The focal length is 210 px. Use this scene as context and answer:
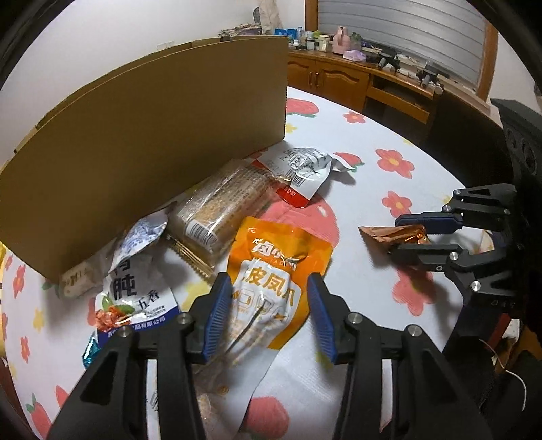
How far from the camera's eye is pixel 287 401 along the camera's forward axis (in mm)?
94

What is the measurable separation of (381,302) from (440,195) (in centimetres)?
16.8

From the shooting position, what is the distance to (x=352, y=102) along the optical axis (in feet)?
3.418

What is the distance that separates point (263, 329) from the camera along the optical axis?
0.355 ft

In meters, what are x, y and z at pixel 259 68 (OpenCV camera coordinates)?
(-0.008, -0.134, 0.142)

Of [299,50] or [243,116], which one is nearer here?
[243,116]

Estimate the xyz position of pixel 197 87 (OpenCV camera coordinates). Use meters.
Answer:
(-0.053, -0.101, 0.123)

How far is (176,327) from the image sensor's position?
0.066m

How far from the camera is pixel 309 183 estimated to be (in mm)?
173

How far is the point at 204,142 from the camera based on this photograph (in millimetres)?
166

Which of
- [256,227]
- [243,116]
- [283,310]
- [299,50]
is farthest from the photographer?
[299,50]

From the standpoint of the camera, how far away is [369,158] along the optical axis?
8.75 inches

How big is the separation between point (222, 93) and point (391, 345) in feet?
0.632

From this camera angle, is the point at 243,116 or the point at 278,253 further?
the point at 243,116

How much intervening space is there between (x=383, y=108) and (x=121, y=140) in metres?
1.576

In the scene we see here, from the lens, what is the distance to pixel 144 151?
131mm

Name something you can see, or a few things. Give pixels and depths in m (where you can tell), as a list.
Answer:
- silver-and-red pouch (305, 166): 0.182 m
- clear-wrapped cracker pack (220, 206)
- orange pouch (278, 271): 0.121 m
- white-and-blue pouch (136, 284): 0.126 m
- tall cardboard box (163, 135): 0.134 m

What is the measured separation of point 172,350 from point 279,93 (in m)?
0.216
